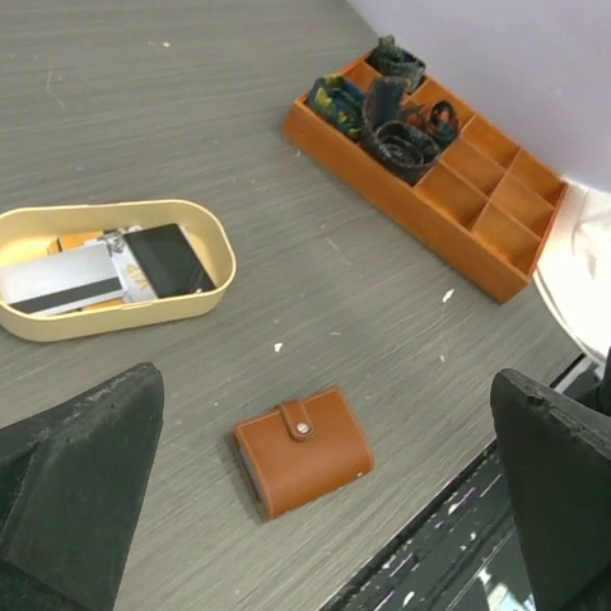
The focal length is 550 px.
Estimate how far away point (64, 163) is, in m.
0.511
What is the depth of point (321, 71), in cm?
77.5
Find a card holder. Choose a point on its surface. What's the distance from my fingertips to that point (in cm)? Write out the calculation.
Where the fingertips would meet: pixel (325, 375), depth ≈ 14.9 cm
Card holder: pixel (302, 444), depth ≈ 43.5 cm
Ahead = object depth - fingertip depth = 43.5 - 14.9 = 28.6 cm
Right of the fingertips ≈ -2.3 cm
Down from the fingertips ≈ 8.9 cm
Straight-line distance = √(ahead² + right² + down²) = √(28.6² + (-2.3)² + 8.9²) = 30.0 cm
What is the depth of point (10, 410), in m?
0.383
